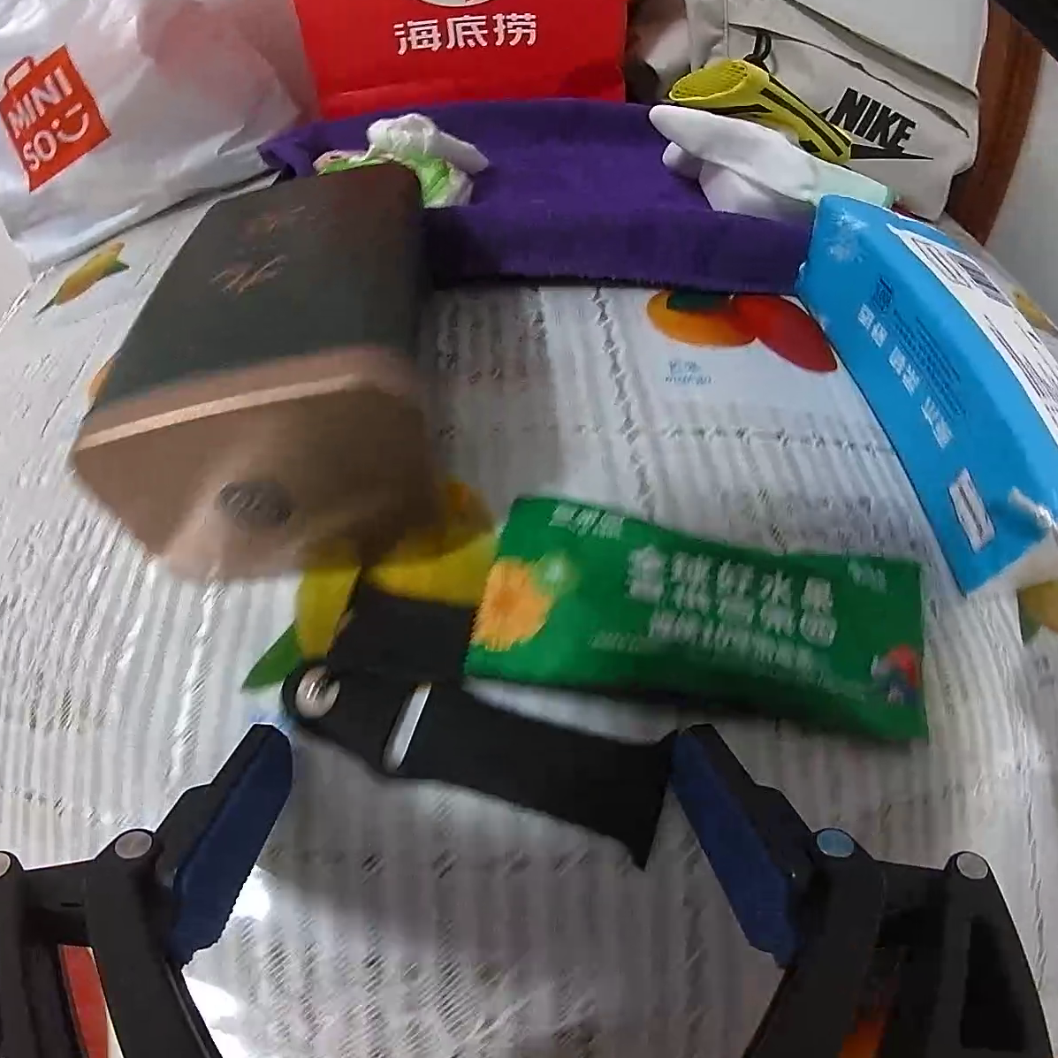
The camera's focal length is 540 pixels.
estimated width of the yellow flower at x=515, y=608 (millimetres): 15
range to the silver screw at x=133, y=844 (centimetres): 6.6
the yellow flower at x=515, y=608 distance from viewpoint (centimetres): 12.2
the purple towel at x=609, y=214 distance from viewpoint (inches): 6.3
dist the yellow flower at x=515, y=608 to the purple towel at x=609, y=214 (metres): 0.150
